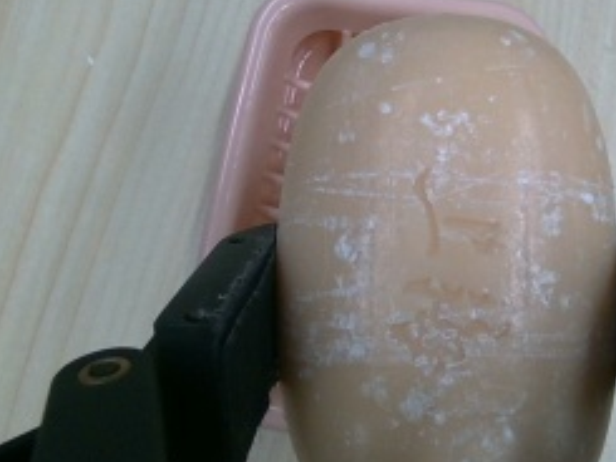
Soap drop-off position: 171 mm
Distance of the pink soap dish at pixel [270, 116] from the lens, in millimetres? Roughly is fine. 157 millimetres
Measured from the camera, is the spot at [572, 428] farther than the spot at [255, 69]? no
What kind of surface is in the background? Light wood grain
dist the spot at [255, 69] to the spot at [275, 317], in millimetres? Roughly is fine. 89 millimetres
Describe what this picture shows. A black gripper is at a scuffed, tan, oval object that looks like a bar of soap, above a pink ridged dish on a pale wooden surface.
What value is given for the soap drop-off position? 171 mm
